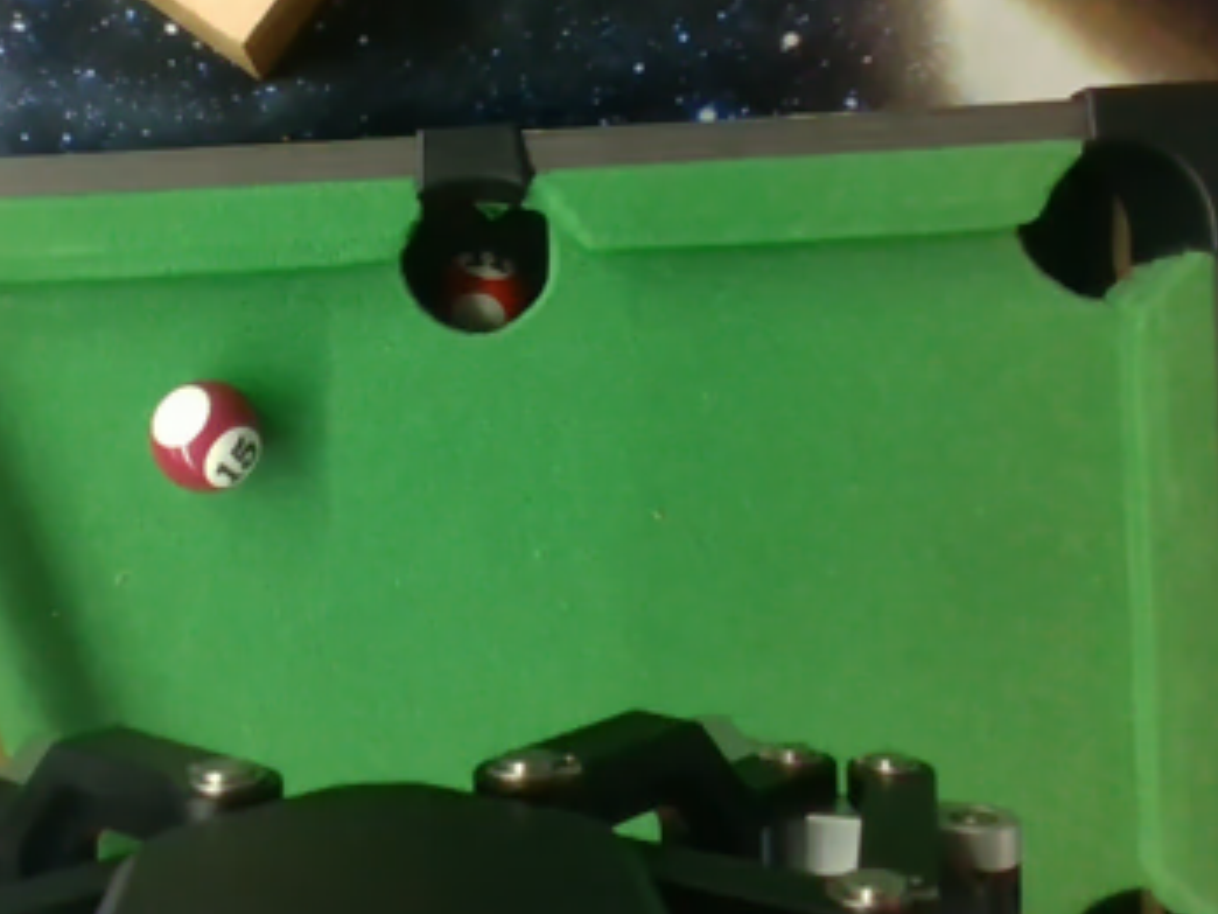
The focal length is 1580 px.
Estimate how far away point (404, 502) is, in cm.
36.2
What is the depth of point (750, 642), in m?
0.363
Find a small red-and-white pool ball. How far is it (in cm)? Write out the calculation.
Position in the image: (204, 432)
Edges: (152, 435), (260, 435)
Size in the image = 260 - 152 = 108 px
Real size ≈ 2.3 cm
Depth = focal length * real size / size in the image = 1580 * 2.3 / 108 = 33.6 cm
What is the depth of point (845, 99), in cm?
41.3
